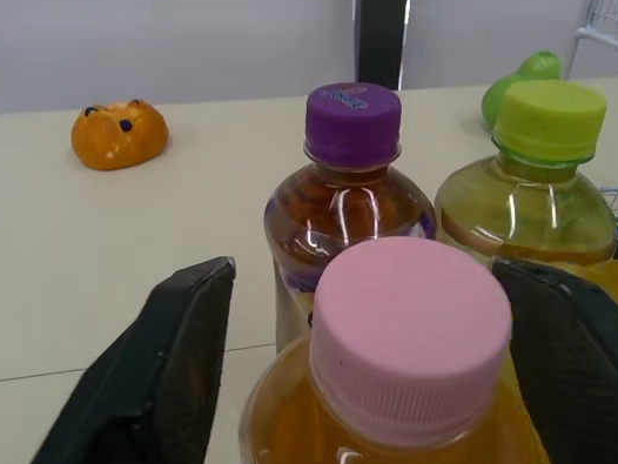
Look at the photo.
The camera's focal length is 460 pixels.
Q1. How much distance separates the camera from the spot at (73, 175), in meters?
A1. 0.430

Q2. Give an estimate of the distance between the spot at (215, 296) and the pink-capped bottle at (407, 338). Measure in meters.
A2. 0.037

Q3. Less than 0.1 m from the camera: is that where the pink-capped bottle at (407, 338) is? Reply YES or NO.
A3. YES

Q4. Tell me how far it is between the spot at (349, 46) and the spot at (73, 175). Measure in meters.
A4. 0.410

